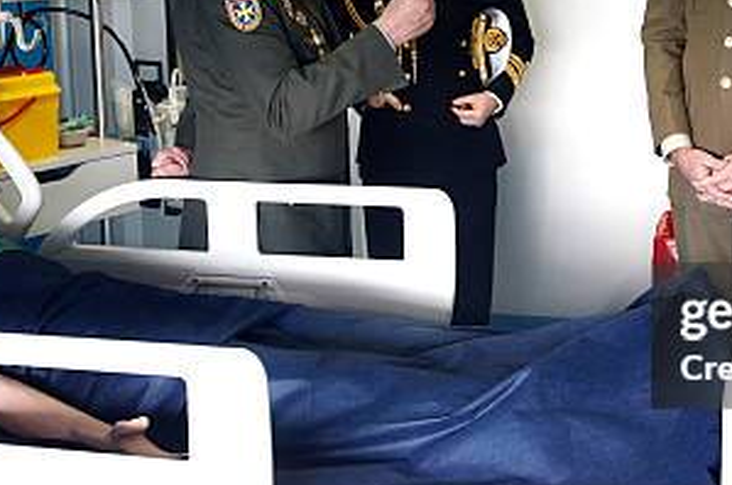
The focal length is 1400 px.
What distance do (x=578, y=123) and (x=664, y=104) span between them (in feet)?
5.58

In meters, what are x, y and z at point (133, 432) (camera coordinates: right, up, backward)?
(-0.33, -0.27, -2.07)

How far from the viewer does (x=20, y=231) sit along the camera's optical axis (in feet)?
9.57

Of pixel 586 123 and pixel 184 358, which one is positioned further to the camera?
pixel 586 123

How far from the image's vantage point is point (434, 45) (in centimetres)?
369

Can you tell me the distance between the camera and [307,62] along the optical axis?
9.45ft

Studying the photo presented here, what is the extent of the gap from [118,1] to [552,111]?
1.61 meters

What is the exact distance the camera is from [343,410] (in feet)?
6.80

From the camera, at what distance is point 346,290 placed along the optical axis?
2.60m

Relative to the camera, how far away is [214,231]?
2679 millimetres

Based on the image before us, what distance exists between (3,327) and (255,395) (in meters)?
0.82

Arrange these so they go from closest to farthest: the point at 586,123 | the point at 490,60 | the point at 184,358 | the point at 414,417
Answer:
the point at 184,358, the point at 414,417, the point at 490,60, the point at 586,123

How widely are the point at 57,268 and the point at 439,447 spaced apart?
2.75 ft

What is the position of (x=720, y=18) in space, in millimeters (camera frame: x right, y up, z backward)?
(679, 429, -2619)

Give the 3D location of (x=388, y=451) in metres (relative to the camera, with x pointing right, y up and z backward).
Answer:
(0.03, -0.30, -2.01)

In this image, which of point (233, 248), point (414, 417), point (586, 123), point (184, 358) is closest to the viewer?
point (184, 358)

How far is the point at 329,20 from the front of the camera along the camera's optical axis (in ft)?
10.1

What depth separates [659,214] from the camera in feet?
14.4

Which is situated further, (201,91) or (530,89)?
(530,89)

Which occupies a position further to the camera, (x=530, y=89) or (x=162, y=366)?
(x=530, y=89)

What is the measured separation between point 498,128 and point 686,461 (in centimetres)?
238

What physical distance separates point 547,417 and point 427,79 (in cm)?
188

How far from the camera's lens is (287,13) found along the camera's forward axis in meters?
2.84
